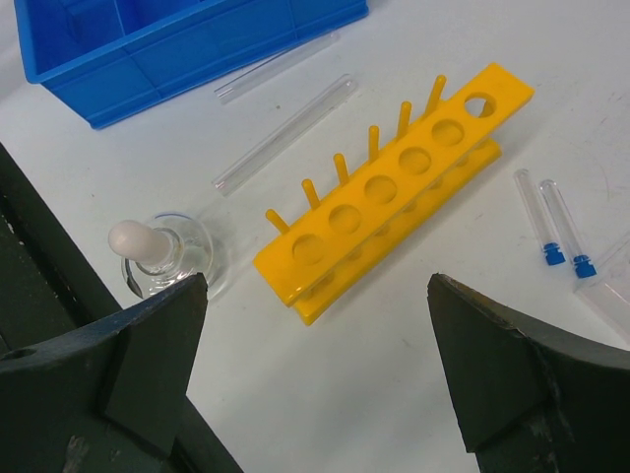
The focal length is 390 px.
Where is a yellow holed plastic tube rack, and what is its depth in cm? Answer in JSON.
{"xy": [322, 253], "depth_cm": 25.7}
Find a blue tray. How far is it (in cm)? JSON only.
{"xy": [112, 58], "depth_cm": 35.9}
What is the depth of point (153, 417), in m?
0.102
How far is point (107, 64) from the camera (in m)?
0.365
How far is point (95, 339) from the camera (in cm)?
8.5
